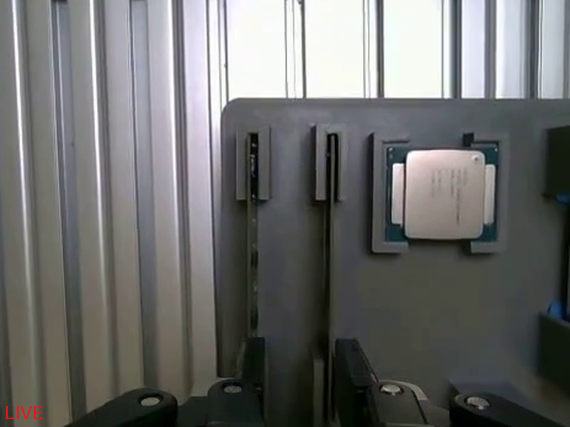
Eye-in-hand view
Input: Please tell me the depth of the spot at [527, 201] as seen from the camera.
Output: 9.7 inches.
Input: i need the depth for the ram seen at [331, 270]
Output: 9.3 inches.
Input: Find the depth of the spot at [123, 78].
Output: 9.7 inches.
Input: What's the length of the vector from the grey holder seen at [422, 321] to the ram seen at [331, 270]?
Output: 2.2 inches.
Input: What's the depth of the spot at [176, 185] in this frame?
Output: 9.8 inches.
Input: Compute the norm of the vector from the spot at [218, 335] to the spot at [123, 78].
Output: 5.6 inches.
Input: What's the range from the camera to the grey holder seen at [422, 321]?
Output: 9.7 inches.
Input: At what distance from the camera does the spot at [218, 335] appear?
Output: 10.0 inches.
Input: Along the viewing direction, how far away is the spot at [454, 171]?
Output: 9.0 inches.
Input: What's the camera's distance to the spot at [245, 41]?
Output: 9.7 inches.
